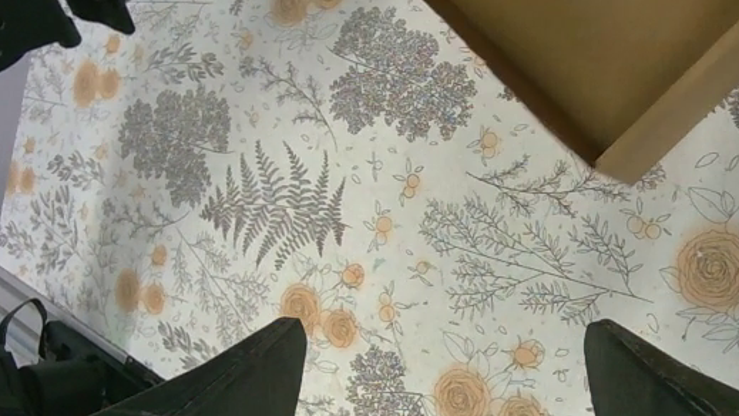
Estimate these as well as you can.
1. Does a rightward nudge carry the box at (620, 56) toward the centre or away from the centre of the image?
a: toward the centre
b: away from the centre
b
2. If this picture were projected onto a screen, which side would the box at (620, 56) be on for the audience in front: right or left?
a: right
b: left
a
